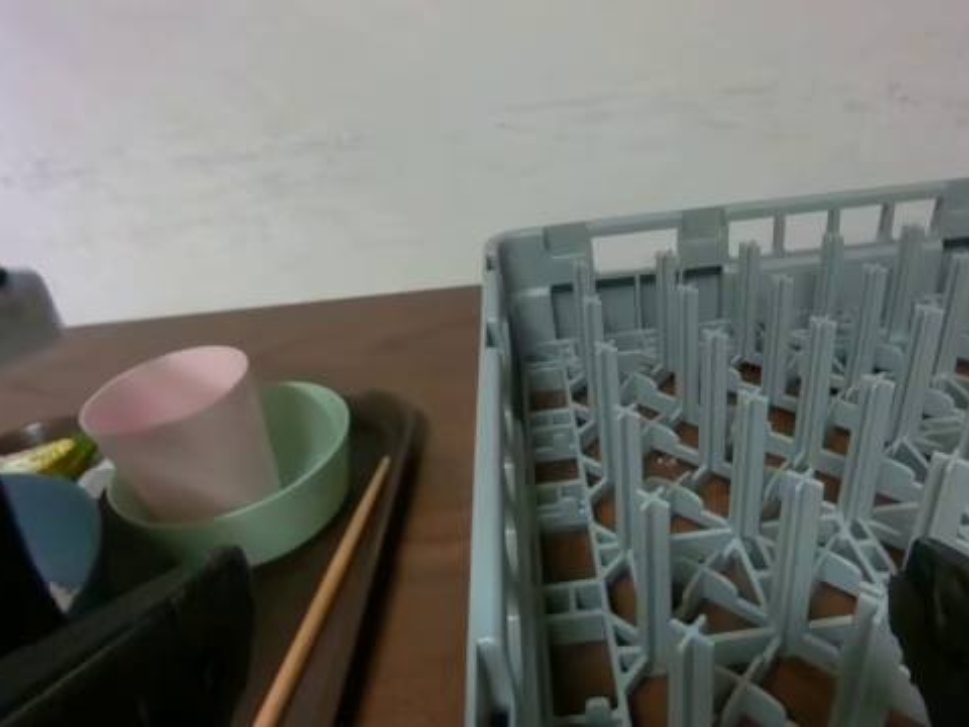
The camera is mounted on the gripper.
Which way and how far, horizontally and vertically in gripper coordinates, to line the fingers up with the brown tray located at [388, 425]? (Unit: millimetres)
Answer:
left 116 mm / down 145 mm
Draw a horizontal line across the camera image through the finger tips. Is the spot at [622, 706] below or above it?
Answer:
below
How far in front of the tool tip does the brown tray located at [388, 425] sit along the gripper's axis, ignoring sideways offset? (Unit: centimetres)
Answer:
29.9 cm
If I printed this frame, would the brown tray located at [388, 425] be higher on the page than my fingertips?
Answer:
yes
